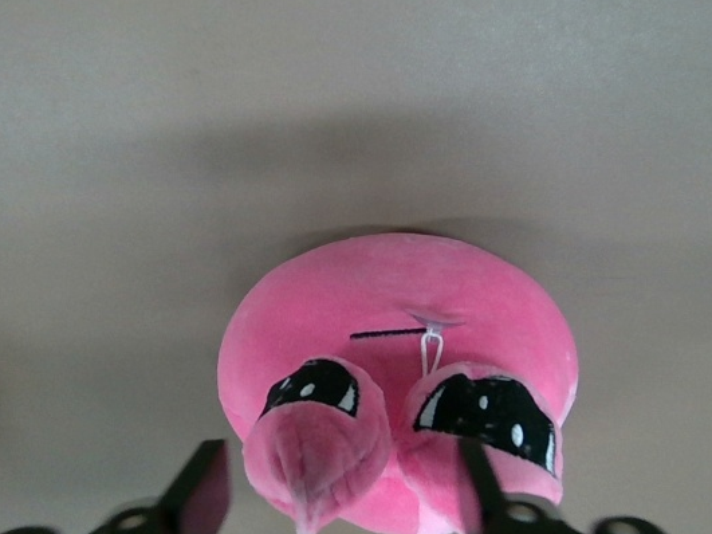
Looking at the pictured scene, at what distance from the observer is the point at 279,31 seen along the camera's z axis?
0.291 m

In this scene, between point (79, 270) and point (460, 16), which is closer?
point (460, 16)

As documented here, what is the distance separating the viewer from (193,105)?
0.312 metres

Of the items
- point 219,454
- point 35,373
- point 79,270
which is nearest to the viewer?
point 219,454

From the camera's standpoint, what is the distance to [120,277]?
0.358 m

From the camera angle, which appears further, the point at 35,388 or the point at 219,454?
the point at 35,388

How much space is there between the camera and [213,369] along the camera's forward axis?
371 mm

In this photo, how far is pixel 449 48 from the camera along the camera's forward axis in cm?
28.1

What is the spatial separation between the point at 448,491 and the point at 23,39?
34.0 cm

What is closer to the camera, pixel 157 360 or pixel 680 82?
pixel 680 82

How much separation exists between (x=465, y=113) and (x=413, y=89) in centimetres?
3.2

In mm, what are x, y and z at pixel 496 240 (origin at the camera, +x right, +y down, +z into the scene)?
(86, -16, 314)

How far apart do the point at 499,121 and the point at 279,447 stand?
0.214 metres

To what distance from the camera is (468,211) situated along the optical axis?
30.9 cm

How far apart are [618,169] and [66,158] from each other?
0.337 m

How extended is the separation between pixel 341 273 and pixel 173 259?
154mm

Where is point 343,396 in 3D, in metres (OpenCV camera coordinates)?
(-0.004, 0.045, 0.180)

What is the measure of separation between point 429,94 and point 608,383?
218 mm

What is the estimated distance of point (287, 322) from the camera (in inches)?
9.35

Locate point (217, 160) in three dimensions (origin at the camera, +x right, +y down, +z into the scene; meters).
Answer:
(-0.084, -0.065, 0.321)

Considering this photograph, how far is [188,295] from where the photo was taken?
1.165 feet

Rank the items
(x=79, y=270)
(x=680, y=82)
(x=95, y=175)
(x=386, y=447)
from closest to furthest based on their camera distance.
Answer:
(x=386, y=447) → (x=680, y=82) → (x=95, y=175) → (x=79, y=270)

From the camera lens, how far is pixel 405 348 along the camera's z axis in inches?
8.50
